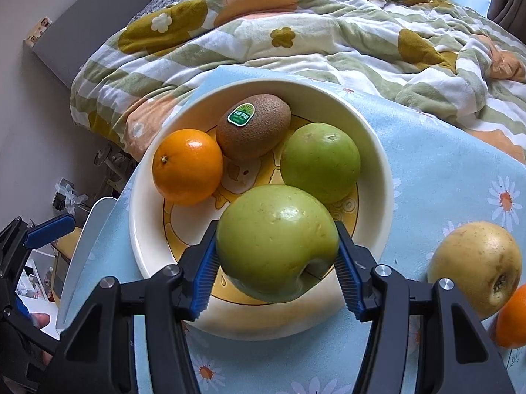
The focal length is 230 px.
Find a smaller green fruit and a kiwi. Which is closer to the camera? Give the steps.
Smaller green fruit: pixel (321, 163), depth ≈ 12.8 cm
Kiwi: pixel (254, 126), depth ≈ 16.0 cm
Depths: 12.8 < 16.0
Closer to the camera: smaller green fruit
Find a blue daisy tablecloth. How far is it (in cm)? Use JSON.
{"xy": [459, 168], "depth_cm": 15.1}
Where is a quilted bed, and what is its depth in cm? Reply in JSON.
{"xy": [312, 20], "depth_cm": 49.3}
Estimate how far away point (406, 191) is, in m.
0.156
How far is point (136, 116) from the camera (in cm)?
55.9
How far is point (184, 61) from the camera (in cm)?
57.0
